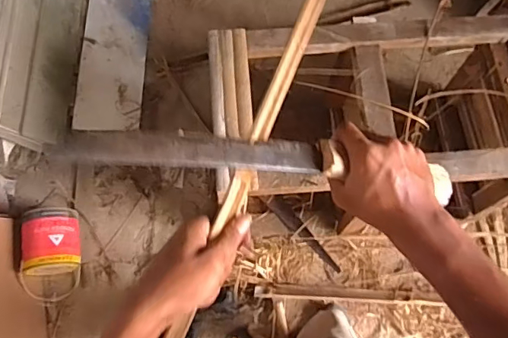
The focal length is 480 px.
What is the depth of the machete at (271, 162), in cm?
44.8
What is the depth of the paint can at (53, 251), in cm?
136.7
